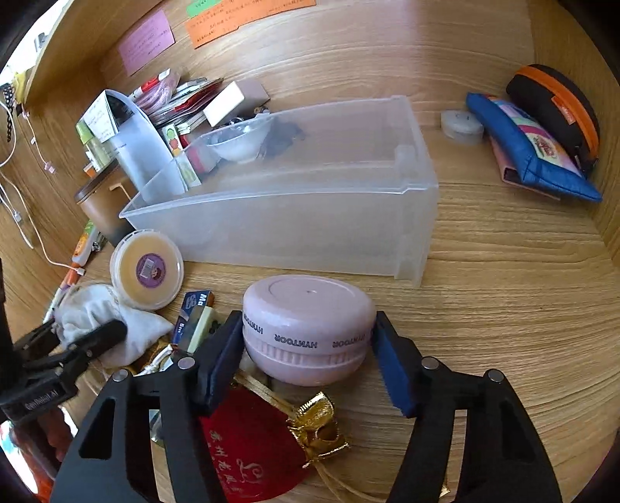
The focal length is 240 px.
Input: How far is the surface at (376,338) from where the picture was taken?
Output: 0.100m
Input: 0.03m — is the surface at (460,384) closer than that to the camera?
Output: nope
Input: Answer this for the image: the surface at (205,368) closer to the camera than the surface at (422,150)?
Output: yep
